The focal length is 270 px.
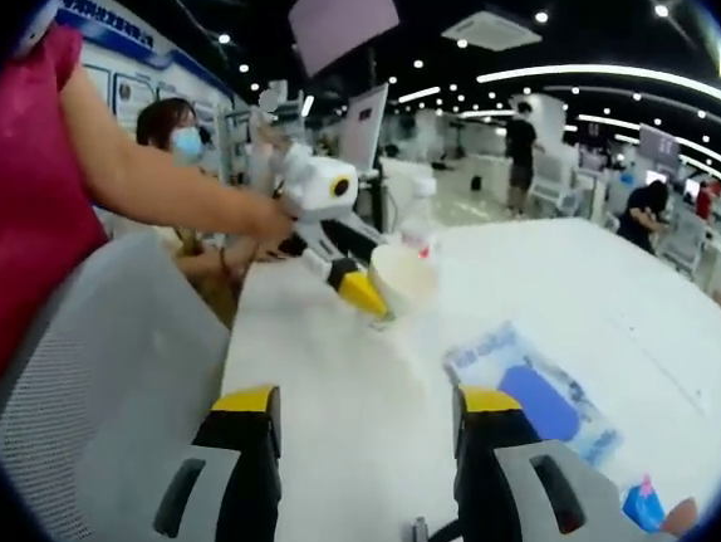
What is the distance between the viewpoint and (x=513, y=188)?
3085 mm

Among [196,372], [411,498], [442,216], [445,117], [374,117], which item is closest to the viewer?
[411,498]

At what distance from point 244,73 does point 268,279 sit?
495.3 centimetres

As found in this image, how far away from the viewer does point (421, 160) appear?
474.2cm

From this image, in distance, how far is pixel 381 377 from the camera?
27.0 centimetres

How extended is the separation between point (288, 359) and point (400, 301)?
161mm

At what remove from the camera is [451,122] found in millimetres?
4307

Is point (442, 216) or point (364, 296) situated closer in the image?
point (364, 296)

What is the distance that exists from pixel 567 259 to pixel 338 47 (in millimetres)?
849

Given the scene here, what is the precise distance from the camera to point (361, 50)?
551 mm

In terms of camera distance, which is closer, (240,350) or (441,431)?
(441,431)

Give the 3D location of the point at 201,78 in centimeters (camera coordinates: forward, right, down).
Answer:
(249.5, -222.6, -268.5)

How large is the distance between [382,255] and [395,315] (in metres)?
0.06

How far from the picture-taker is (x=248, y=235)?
315mm

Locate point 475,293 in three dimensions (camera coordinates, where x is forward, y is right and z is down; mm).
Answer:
(402, 185, 36)

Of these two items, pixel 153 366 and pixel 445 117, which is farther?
pixel 445 117

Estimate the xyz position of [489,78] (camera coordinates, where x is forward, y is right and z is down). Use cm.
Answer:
(356.7, 237.0, -357.7)

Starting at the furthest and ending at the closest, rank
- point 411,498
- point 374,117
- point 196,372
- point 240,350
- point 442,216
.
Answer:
point 442,216
point 374,117
point 240,350
point 196,372
point 411,498

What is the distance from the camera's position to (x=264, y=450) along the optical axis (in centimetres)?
6.6

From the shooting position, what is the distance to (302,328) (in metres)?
0.35

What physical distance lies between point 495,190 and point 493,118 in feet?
4.95

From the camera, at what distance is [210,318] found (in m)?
0.32
